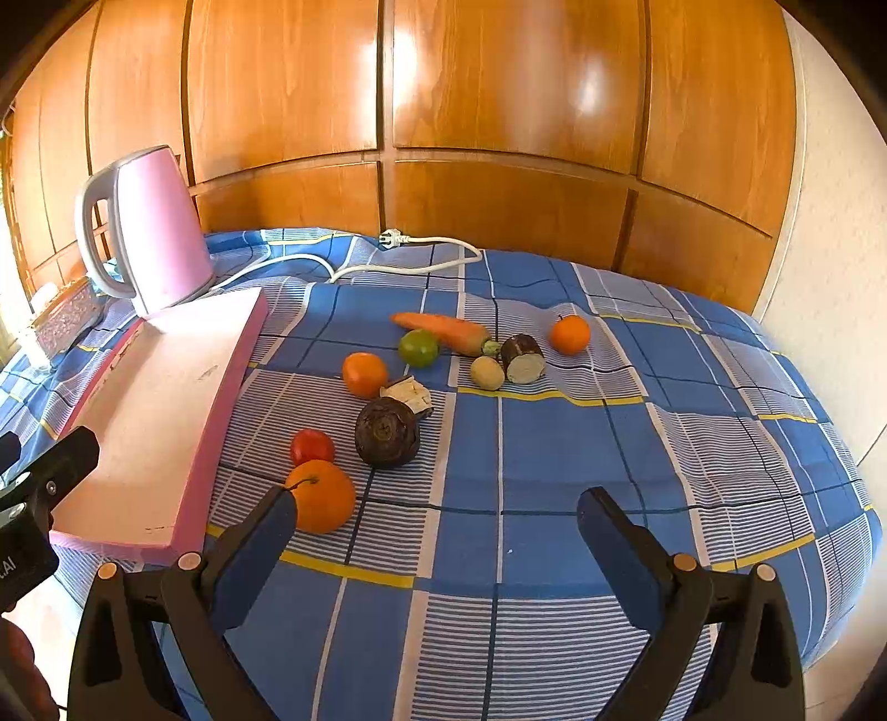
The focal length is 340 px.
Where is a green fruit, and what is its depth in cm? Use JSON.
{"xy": [417, 346], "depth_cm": 28.1}
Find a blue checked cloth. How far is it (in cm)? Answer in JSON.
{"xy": [460, 597], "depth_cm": 14.7}
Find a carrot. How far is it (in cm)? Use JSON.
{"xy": [466, 336], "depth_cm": 29.4}
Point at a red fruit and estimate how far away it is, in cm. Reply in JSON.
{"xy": [309, 444], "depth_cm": 19.6}
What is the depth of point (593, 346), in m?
0.322
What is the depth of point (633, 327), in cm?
36.0
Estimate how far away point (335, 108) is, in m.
0.371
